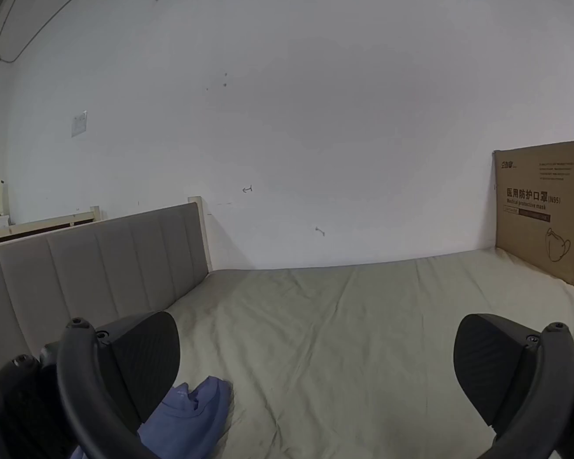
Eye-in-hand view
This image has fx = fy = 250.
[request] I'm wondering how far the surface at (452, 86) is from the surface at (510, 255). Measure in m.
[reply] 0.860 m
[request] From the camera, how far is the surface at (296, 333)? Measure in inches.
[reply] 25.5 in
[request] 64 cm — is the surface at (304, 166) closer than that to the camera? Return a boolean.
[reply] false
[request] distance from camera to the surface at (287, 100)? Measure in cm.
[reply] 105.3 cm
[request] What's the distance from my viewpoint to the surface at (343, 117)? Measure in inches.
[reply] 40.2 in
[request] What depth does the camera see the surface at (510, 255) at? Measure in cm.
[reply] 80.9 cm
